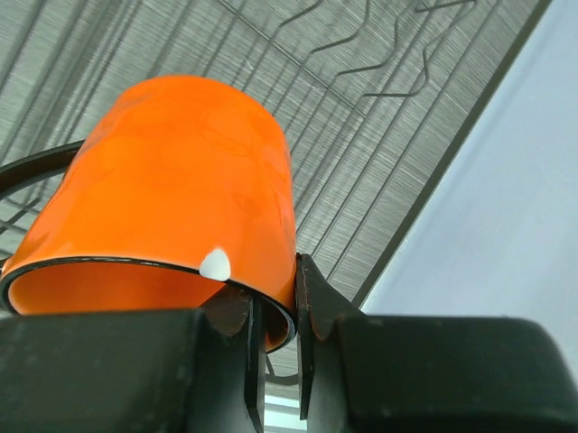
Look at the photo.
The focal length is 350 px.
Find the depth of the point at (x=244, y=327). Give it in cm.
6.8 cm

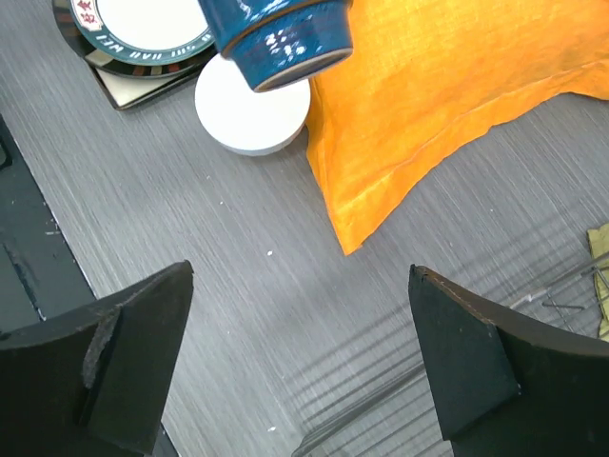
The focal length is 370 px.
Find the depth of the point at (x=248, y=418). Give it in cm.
39.2 cm

